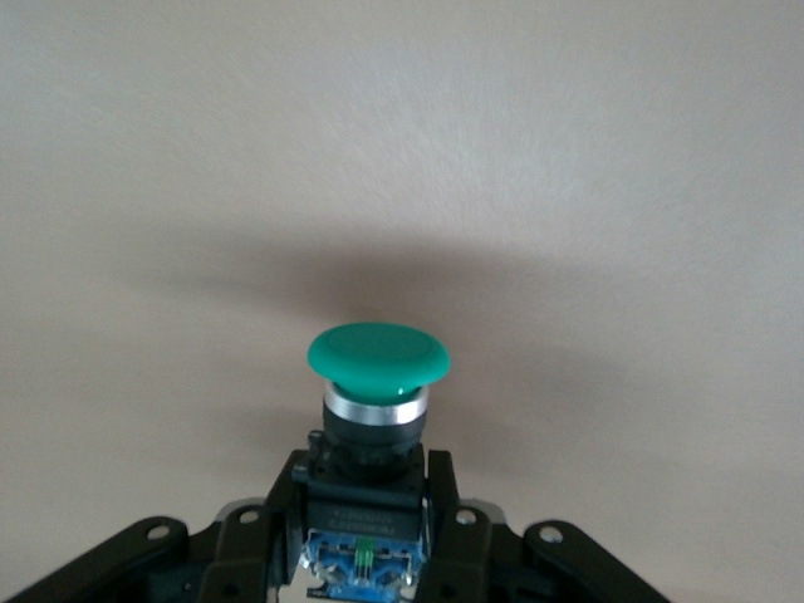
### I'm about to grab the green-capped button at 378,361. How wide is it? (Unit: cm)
~3.8 cm

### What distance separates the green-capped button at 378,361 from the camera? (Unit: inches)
~5.2 in

